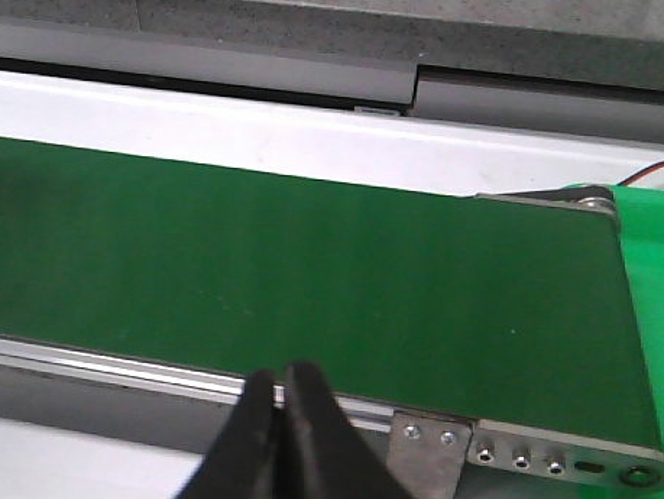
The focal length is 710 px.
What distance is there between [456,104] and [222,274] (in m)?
0.304

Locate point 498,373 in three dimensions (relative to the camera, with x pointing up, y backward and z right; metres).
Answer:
(-0.055, -0.329, 0.074)

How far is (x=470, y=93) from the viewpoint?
0.578m

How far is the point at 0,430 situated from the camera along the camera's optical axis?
0.366 meters

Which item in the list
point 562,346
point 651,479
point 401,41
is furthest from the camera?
point 401,41

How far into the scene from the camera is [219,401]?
32.5cm

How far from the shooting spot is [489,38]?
526mm

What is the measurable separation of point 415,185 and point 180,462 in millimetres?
268

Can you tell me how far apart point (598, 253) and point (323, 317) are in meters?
0.153

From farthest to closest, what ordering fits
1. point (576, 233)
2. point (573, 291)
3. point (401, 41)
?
1. point (401, 41)
2. point (576, 233)
3. point (573, 291)

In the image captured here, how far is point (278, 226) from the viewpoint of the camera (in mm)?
391

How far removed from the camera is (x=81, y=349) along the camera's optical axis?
1.064 ft

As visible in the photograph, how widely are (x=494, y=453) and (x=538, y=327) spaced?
6.9 centimetres

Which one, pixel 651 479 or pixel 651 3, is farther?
pixel 651 3

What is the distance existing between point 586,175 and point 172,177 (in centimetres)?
31.1

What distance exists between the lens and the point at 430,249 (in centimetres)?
38.5

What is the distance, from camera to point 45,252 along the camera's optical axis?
1.201ft

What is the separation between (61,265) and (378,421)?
0.585 feet

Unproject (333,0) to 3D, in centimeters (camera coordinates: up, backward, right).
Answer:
(18.7, -53.3, 0.1)

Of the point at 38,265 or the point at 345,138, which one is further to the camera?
the point at 345,138

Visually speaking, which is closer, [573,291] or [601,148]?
[573,291]

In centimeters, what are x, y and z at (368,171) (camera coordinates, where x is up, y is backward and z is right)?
(5.9, -54.0, 2.7)

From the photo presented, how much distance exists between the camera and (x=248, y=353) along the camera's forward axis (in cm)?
32.8
